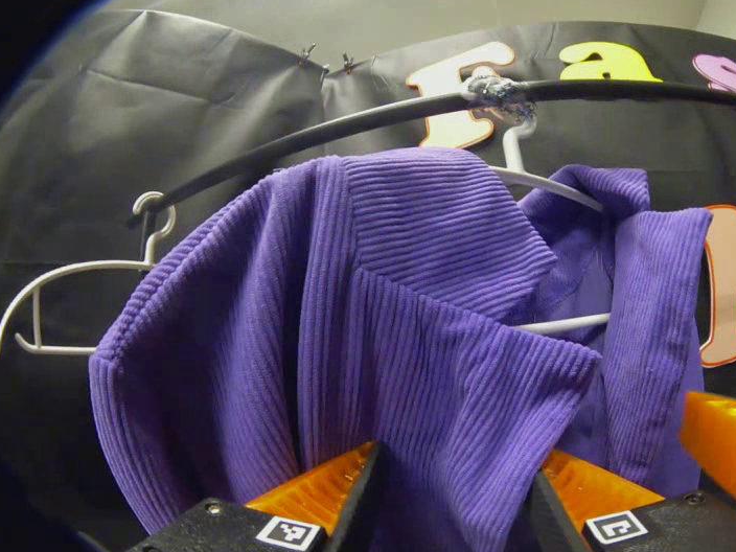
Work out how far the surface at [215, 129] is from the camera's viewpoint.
0.543 meters.

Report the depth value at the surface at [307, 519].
0.070 meters.

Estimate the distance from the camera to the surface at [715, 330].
0.278 meters.

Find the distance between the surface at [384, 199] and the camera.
0.122 meters.

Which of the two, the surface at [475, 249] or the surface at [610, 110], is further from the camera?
The surface at [610, 110].

